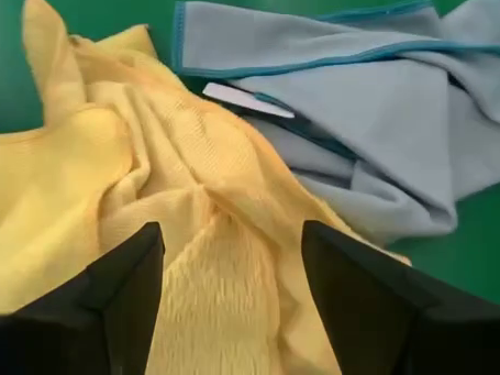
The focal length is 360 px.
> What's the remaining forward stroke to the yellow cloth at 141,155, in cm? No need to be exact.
About 7 centimetres.
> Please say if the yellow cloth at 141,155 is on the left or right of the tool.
Hmm, left.
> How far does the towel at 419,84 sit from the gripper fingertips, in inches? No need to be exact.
Close to 6 inches.
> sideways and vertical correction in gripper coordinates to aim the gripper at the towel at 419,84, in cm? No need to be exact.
It's 11 centimetres to the right and 4 centimetres up in the gripper's frame.
